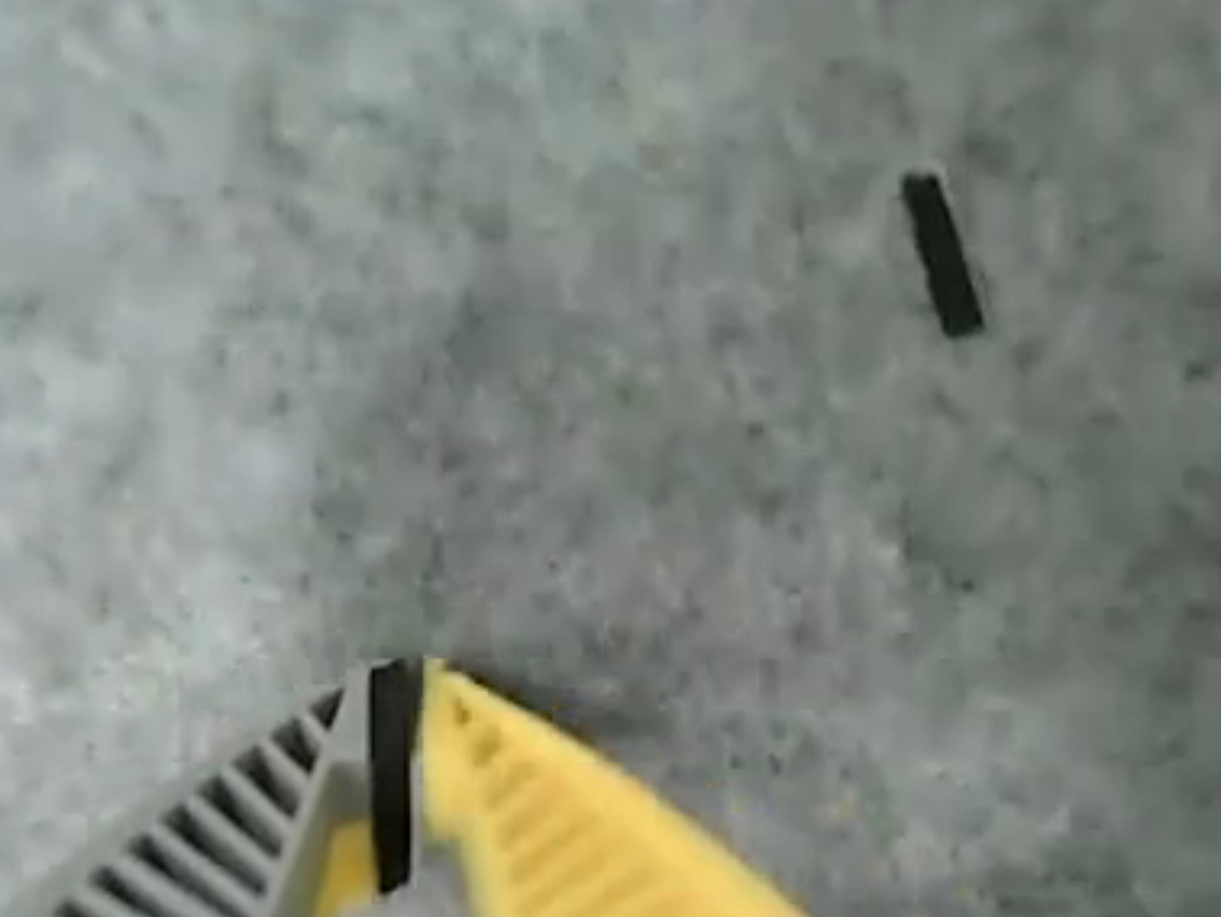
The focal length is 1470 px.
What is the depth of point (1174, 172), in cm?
10.8
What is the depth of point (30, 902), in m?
0.097
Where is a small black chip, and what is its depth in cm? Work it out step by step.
Position in the image: (944, 256)
Edges: (917, 173), (966, 337)
Size in the image = √((966 − 917)² + (337 − 173)²) = 171 px
Physical size ≈ 1.3 cm
Distance from the camera = focal length × physical size / size in the image = 1470 × 1.3 / 171 = 11.2 cm
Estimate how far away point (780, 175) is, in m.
0.109
